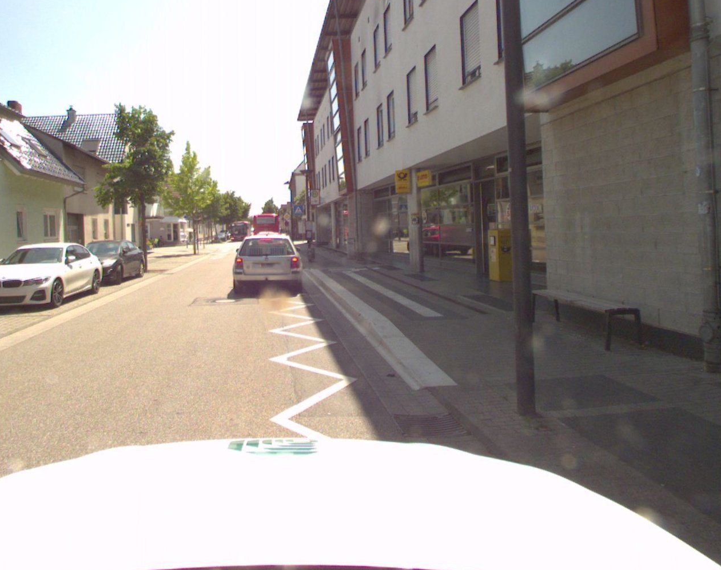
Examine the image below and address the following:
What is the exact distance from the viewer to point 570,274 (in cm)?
835

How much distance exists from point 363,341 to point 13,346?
5.14 m

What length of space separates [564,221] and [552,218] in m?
0.32

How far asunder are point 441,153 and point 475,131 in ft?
7.11

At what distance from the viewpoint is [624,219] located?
710cm

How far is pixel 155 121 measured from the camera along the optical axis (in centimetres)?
2233

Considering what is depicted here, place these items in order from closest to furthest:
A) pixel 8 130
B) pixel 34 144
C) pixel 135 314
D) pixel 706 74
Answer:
pixel 706 74 < pixel 135 314 < pixel 8 130 < pixel 34 144

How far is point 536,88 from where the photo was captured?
25.7 feet

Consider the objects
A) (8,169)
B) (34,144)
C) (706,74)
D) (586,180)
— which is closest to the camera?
(706,74)

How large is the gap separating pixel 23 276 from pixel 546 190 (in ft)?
33.3

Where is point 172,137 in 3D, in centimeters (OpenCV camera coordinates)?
(-810, -620, 2228)

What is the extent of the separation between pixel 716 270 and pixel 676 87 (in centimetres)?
185

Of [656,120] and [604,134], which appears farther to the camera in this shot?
[604,134]

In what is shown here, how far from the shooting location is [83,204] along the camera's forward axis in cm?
2755

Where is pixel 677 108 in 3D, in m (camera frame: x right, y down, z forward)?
(3.12, -1.79, 6.11)

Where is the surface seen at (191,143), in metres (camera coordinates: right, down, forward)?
(-12.81, -10.39, 39.23)

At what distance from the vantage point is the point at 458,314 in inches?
354

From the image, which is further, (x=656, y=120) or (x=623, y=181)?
(x=623, y=181)

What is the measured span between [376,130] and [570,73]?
13.8 metres

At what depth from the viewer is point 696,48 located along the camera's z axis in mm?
5500

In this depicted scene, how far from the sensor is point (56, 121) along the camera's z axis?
1502 inches

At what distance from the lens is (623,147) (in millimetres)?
6952
